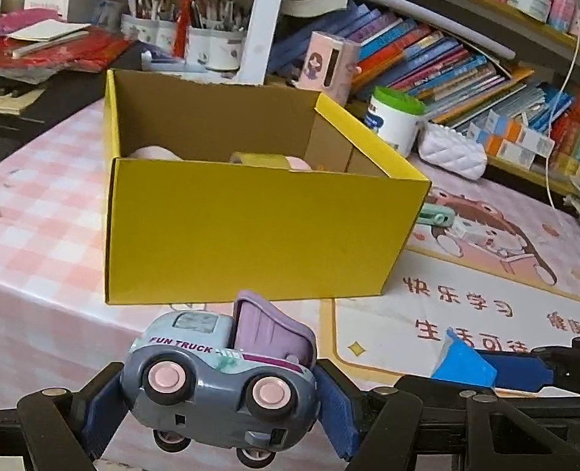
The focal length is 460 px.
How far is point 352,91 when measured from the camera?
84.7 centimetres

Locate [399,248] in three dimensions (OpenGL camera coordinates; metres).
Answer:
(0.092, -0.010, -0.380)

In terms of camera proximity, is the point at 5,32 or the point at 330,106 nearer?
the point at 330,106

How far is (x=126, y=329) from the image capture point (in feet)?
0.98

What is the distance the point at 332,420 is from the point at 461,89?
0.87 m

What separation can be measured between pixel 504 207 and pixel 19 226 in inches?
28.19

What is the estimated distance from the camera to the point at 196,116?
0.47 metres

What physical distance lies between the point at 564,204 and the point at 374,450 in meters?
0.98

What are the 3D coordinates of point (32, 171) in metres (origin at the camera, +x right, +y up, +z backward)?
(-0.272, 0.072, -0.431)

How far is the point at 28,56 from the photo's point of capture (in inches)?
23.40

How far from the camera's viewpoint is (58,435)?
0.07 meters

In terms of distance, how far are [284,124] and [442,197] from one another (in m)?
0.29

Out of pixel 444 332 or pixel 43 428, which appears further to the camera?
pixel 444 332

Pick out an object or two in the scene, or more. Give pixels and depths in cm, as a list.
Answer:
- toy truck (222, 389): 11.9 cm

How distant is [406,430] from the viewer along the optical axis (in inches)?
3.25

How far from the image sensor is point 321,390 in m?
0.13

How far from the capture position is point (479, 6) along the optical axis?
78.1cm

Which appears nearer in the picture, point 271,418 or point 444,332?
point 271,418
